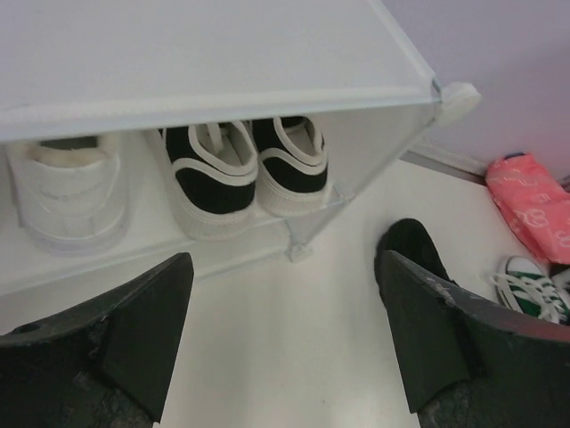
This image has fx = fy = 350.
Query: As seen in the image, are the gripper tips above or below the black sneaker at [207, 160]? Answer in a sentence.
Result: In the image, the gripper tips are below the black sneaker at [207, 160].
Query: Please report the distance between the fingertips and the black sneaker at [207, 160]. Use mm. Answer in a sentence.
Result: The distance separating the black sneaker at [207, 160] from the fingertips is 149 mm.
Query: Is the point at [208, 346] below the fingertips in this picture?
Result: Yes.
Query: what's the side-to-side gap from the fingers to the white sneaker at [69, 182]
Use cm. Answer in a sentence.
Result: Centering the tool tip on the white sneaker at [69, 182] calls for a sideways translation of 12.9 cm to the left.
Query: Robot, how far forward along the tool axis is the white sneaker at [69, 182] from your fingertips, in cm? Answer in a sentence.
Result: Along the tool axis, the white sneaker at [69, 182] sits beyond the tool tip by 6.6 cm.
